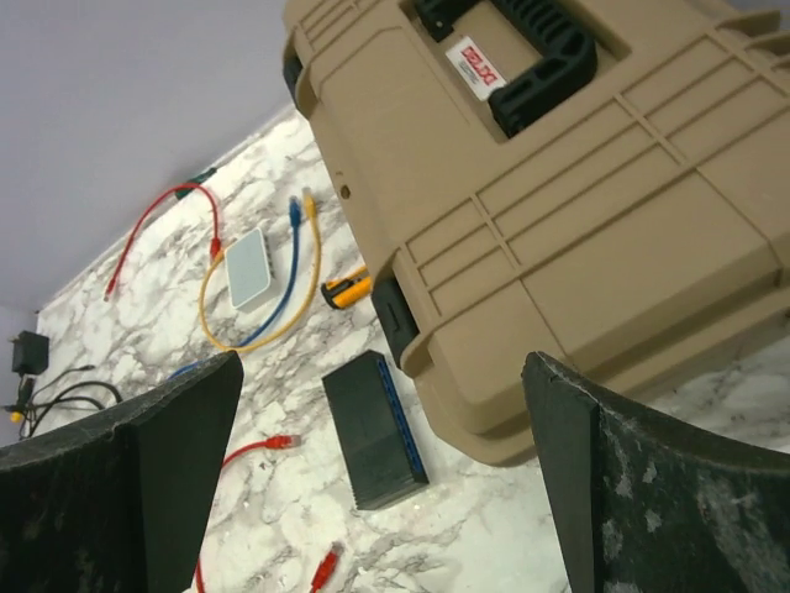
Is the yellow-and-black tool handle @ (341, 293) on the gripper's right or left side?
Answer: left
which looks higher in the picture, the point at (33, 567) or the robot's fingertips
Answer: the robot's fingertips
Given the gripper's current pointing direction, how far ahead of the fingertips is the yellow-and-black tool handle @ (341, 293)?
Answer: approximately 0.281 m
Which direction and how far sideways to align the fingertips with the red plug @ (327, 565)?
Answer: 0.062 m to the left
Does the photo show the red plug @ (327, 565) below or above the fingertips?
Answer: below
